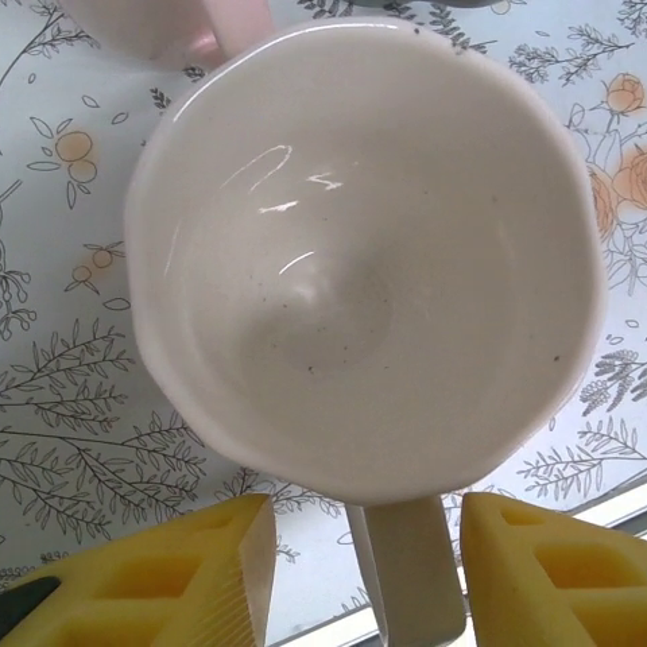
Calling sorted(objects, key=lambda o: o.y) on pixel coordinates with y pointing down, which is first, the cream mug located at [356, 135] or the pink mug located at [167, 33]? The pink mug.
If the pink mug located at [167, 33] gets towed away from the middle of the image, which side goes last, left or right? Right.
Loading items starting from the right side of the image, is the cream mug located at [356, 135] loaded after or before the pink mug located at [167, 33]? Before.
